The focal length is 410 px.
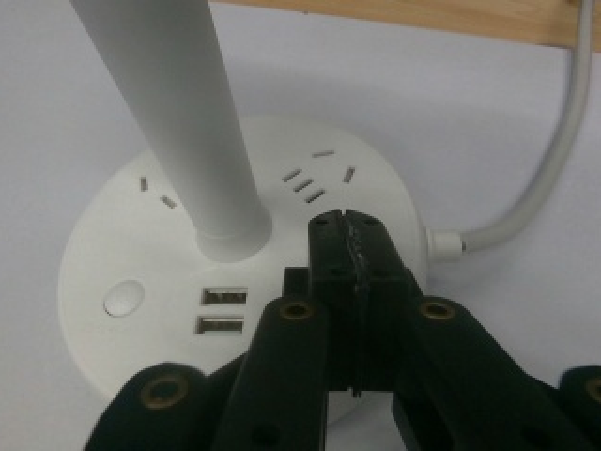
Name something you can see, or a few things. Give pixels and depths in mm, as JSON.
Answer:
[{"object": "round button", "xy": [124, 299], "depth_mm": 119}, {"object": "stem", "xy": [177, 113], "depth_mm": 83}]

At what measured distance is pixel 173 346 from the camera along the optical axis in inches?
4.30

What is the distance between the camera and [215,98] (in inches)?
3.33

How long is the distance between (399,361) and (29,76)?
0.285 m

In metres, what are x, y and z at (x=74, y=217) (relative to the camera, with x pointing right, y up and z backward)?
(-0.100, 0.004, -0.180)

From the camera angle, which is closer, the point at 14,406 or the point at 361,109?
the point at 14,406

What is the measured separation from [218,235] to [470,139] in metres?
0.127

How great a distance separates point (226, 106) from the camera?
3.50 inches

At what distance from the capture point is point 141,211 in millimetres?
138

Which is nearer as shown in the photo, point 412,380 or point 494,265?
point 412,380

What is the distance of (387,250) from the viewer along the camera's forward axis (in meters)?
0.085

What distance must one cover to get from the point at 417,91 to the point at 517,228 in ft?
0.307

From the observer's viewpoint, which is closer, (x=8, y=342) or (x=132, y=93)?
(x=132, y=93)

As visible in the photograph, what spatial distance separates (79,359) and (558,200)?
6.89 inches

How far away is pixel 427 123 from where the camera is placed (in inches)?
7.59

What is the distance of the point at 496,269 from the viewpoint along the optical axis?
14.5 cm

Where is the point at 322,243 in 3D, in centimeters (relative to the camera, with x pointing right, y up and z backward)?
(0.5, -0.4, -9.0)

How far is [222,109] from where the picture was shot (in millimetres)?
88
